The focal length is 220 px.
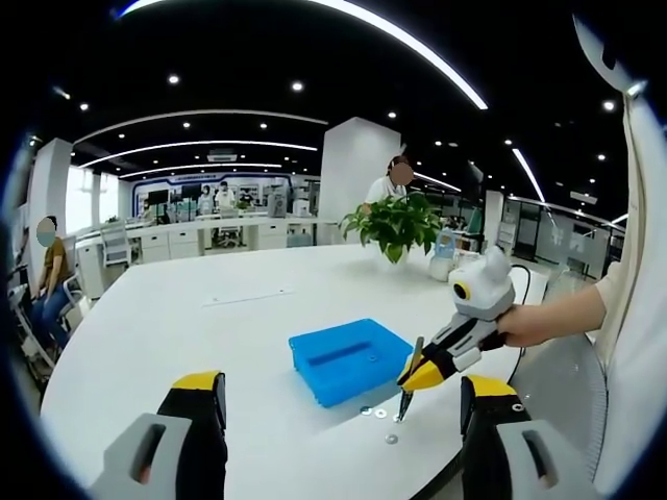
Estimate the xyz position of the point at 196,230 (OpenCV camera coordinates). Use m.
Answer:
(-1.737, -0.454, 2.096)

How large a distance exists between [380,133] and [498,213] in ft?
12.99

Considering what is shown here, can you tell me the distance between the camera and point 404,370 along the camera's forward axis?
0.25 m

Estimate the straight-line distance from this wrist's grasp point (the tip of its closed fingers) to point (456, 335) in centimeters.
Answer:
19.2

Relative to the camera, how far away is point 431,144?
11.827 feet

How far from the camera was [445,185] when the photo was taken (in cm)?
484.5

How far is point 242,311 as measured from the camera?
488mm

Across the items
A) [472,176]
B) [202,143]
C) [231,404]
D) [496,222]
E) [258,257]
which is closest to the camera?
[231,404]

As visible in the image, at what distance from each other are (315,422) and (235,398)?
4.74 inches

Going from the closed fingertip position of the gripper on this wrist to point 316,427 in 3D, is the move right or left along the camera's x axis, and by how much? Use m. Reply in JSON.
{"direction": "left", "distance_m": 0.040}

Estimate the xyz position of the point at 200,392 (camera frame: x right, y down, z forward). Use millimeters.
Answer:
(-63, 53, 69)

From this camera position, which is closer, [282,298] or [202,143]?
[282,298]

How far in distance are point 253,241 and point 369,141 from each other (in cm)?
230.6

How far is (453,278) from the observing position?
0.24 meters

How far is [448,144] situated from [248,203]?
4.83 meters

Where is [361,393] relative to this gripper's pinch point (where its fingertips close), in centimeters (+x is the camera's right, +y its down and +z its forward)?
(1.9, 12.3, 17.0)

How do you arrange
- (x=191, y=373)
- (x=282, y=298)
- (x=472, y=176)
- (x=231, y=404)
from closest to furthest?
1. (x=231, y=404)
2. (x=191, y=373)
3. (x=282, y=298)
4. (x=472, y=176)

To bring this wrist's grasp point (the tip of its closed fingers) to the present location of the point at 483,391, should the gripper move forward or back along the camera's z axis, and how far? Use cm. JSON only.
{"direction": "back", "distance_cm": 3.9}

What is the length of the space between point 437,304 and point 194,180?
6424 millimetres

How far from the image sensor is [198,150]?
4.12 metres

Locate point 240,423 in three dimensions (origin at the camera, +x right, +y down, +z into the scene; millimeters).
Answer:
(-135, 197, 205)

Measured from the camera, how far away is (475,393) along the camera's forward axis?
0.08 meters

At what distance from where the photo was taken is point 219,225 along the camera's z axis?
96.00 inches

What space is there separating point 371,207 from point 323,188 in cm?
314.4

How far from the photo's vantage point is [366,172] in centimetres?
309.1

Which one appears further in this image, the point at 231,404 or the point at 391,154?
the point at 391,154
